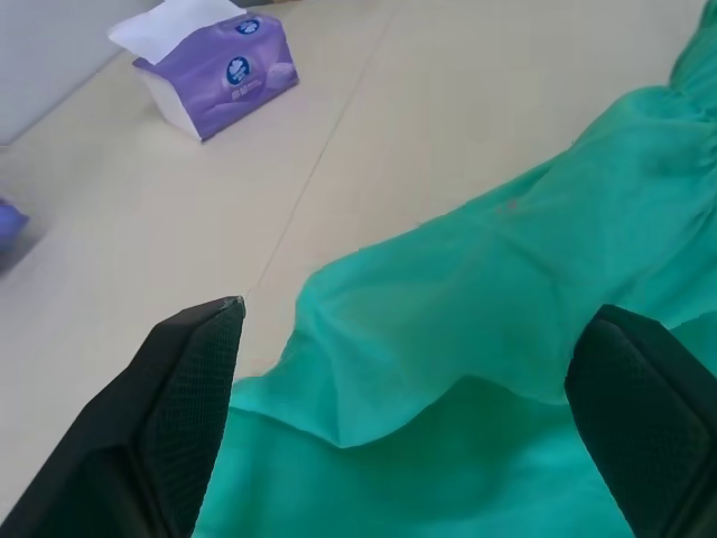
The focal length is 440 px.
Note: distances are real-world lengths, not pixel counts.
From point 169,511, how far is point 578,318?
0.086 meters

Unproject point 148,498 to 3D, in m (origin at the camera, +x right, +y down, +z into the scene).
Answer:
(-0.029, 0.031, 0.061)

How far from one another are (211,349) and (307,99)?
1.225 ft

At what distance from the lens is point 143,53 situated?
383mm

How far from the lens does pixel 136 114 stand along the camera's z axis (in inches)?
18.34

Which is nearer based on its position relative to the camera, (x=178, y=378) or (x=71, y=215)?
(x=178, y=378)

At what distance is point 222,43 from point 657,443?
0.417 metres

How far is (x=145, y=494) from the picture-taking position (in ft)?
0.197

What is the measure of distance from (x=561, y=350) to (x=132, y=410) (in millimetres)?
81

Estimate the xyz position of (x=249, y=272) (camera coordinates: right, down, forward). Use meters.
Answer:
(-0.068, 0.001, 0.275)

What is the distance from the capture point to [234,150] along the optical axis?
14.81 inches

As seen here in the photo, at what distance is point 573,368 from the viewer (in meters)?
0.092

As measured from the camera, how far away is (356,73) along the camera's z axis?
42.8cm

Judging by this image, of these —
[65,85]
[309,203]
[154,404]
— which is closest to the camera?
[154,404]

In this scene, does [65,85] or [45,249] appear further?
[65,85]

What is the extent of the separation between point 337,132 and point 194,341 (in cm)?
31.4

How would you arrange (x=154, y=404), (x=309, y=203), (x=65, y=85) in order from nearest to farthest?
(x=154, y=404) < (x=309, y=203) < (x=65, y=85)

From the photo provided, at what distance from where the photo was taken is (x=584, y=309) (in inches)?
3.85

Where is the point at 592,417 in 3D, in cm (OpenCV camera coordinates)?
(4.5, 2.9, 8.5)

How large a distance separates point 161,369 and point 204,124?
0.369 metres

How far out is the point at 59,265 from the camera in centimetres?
32.0

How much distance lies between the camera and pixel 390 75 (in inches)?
16.17
